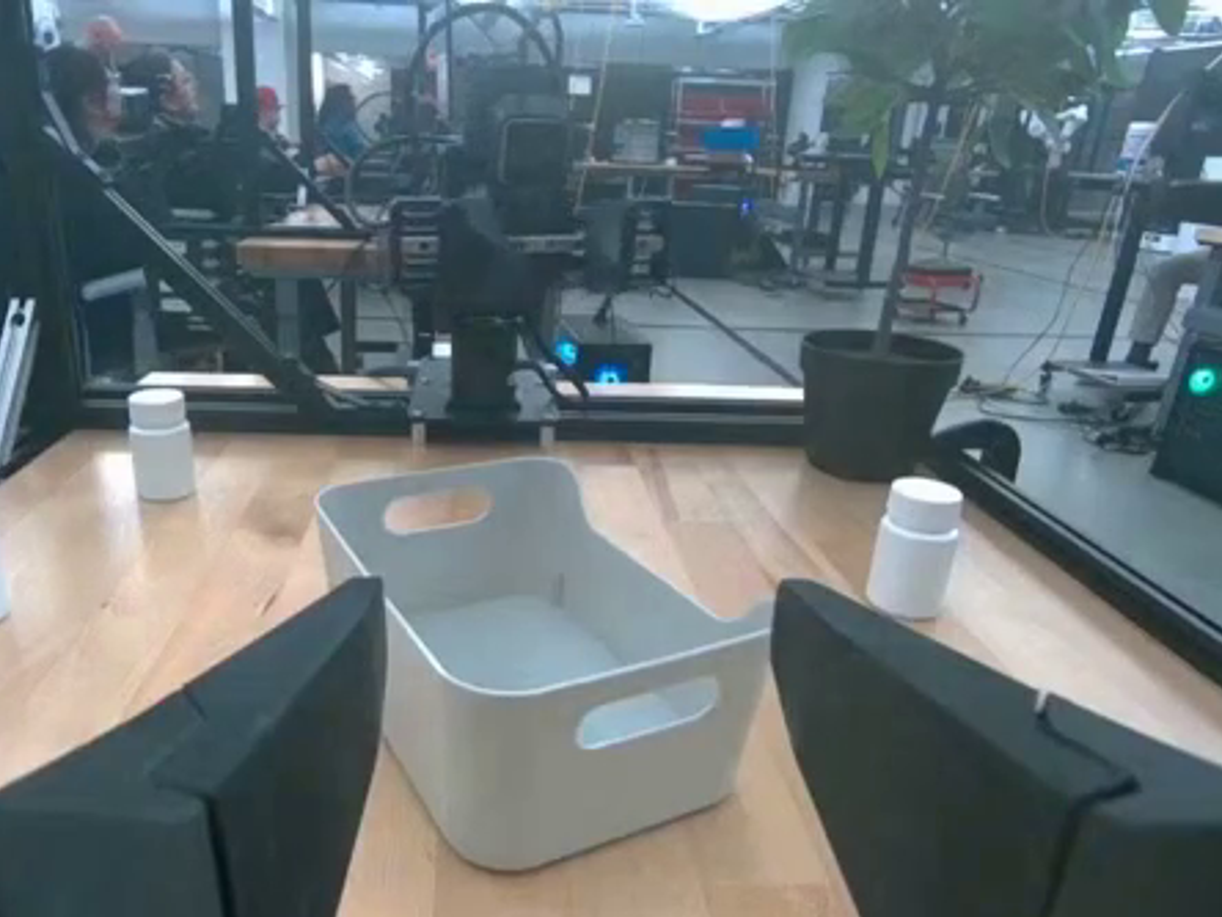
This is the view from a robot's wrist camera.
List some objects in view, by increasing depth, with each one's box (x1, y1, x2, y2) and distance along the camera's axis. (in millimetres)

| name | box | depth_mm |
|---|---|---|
| white plastic bin | [319, 457, 768, 870] | 285 |
| white pill bottle | [867, 476, 963, 620] | 478 |
| green potted plant | [784, 0, 1189, 482] | 659 |
| black plant pot | [801, 330, 963, 482] | 667 |

